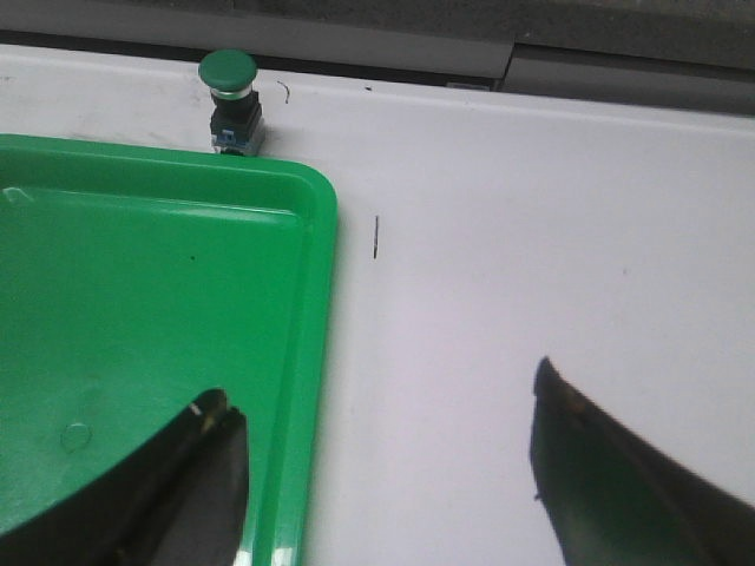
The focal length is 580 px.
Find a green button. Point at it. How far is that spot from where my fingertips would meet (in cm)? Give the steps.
Where the fingertips would meet: at (388, 428), depth ≈ 11.7 cm
Green button: at (227, 70), depth ≈ 38.5 cm
Forward = object depth − fingertip depth = 38.5 − 11.7 = 26.8 cm
Right of the fingertips ≈ -10.0 cm
Down from the fingertips ≈ -16.3 cm
Straight-line distance = √(forward² + right² + down²) = √(26.8² + (-10.0)² + (-16.3)²) = 32.9 cm
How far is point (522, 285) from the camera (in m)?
0.41
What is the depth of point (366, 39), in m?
0.48
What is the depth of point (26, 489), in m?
0.30
